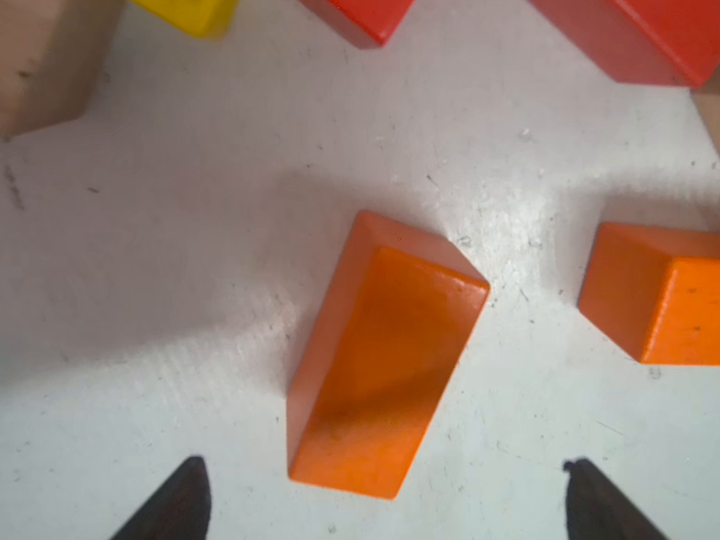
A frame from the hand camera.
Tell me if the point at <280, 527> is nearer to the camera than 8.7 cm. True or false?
False.

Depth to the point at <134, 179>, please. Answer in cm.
11.3 cm.

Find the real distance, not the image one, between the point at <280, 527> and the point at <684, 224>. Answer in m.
0.158 m.

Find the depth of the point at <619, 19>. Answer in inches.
3.6 in.

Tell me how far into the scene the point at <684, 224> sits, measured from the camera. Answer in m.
0.143 m.

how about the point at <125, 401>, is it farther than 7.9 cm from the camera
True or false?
True.

